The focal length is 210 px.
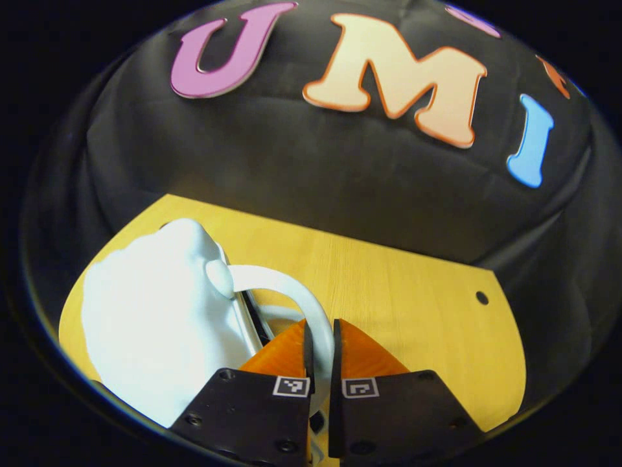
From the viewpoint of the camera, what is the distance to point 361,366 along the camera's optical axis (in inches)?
3.05

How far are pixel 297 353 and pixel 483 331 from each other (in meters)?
0.511

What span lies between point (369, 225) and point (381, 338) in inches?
11.63

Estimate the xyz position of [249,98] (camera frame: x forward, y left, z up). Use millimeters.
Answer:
(308, 127, 294)

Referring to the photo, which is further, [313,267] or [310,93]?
[313,267]

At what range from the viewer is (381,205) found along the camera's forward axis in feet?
1.456

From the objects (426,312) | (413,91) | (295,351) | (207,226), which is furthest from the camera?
(207,226)

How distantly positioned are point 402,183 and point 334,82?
0.887 ft

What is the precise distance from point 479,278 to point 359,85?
0.659 m

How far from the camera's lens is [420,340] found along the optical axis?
0.303 meters

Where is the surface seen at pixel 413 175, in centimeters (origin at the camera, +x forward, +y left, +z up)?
(37.8, -20.9, 13.9)

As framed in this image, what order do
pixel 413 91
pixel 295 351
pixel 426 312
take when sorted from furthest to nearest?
pixel 426 312 → pixel 413 91 → pixel 295 351

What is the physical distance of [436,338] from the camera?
1.006 feet

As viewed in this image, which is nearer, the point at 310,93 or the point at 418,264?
the point at 310,93

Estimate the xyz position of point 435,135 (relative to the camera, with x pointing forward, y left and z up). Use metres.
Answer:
(0.304, -0.234, 0.217)

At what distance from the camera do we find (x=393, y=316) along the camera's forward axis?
34.7 cm

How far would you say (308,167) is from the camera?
0.410m

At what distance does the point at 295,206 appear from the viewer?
0.488m

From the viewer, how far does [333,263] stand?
443 millimetres

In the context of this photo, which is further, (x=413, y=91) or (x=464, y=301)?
(x=464, y=301)

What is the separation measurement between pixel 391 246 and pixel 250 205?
381 millimetres

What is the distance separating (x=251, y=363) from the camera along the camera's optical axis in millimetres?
81

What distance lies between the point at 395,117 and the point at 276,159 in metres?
0.256
